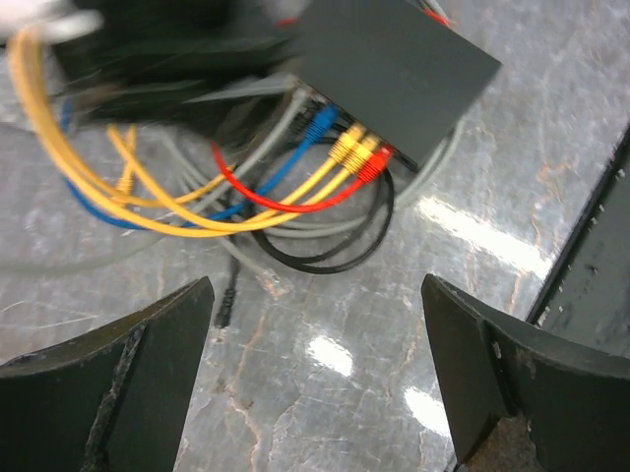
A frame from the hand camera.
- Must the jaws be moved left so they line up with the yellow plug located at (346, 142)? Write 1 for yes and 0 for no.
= 0
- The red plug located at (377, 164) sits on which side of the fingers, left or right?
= right
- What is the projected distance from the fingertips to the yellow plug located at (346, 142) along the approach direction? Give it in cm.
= 17.7
